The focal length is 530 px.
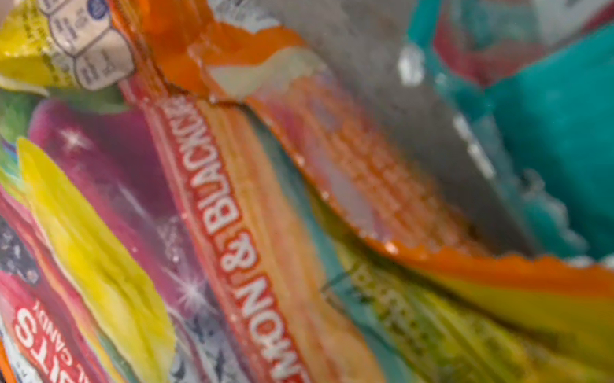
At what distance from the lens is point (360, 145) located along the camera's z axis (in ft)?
0.255

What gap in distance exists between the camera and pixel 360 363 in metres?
0.063

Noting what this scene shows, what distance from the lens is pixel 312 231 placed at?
6.7 cm

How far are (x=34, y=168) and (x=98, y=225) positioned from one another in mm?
22

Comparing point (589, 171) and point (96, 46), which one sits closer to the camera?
point (589, 171)

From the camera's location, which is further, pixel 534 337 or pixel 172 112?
pixel 172 112

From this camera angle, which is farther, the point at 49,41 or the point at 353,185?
the point at 49,41

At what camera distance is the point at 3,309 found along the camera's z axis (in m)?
0.131

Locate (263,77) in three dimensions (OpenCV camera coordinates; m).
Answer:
(-0.008, -0.017, 0.089)

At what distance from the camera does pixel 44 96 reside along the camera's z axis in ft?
0.304

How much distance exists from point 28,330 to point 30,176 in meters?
0.048

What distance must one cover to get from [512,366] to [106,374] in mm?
84

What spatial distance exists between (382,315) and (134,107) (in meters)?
0.053

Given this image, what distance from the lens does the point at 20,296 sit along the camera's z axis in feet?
0.411

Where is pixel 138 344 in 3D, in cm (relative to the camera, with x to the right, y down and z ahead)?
(-3.2, 2.7, 9.4)

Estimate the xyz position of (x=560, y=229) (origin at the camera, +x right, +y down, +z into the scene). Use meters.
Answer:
(0.025, 0.004, 0.059)

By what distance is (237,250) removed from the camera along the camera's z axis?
69mm

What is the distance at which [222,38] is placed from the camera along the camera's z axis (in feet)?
0.332

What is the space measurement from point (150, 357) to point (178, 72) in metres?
0.049

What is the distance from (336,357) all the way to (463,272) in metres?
0.017

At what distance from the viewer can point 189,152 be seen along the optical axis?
77mm
